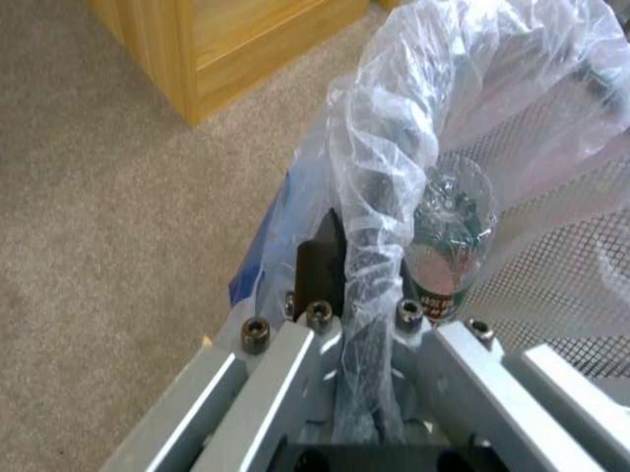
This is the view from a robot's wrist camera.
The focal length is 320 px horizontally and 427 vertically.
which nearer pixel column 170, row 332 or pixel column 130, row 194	pixel column 170, row 332
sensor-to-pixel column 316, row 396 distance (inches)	4
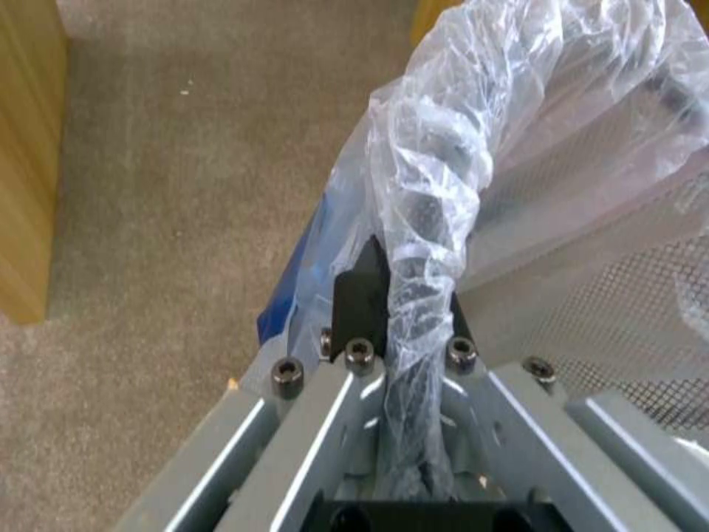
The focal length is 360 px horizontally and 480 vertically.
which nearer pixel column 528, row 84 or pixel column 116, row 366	pixel column 528, row 84
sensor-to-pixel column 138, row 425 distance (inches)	16
